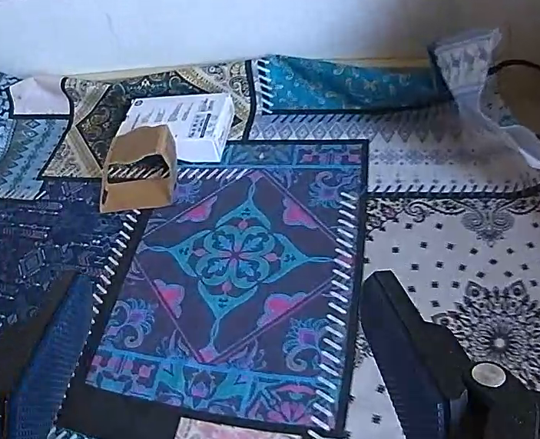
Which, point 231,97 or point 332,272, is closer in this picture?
point 332,272

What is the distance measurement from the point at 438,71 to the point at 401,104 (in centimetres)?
6.4

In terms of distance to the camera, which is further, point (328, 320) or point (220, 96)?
point (220, 96)

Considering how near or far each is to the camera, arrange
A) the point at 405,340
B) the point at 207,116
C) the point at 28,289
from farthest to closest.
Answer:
the point at 207,116
the point at 28,289
the point at 405,340

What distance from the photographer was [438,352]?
84 millimetres

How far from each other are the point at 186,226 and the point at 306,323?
0.138 metres

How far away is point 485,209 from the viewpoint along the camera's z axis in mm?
358

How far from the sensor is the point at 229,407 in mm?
297

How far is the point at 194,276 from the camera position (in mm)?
367

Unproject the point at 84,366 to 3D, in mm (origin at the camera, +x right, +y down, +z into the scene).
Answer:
(-137, 115, 328)

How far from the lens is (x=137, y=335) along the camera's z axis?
1.115 ft

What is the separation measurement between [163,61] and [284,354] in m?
0.336

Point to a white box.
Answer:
(181, 126)

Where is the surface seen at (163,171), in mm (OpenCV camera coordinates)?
(-102, -46, 446)

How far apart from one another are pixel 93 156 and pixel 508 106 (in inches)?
17.05

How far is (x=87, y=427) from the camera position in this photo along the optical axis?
0.297 meters

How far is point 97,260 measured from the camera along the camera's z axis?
39.1 cm

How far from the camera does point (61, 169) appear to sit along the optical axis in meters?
0.475
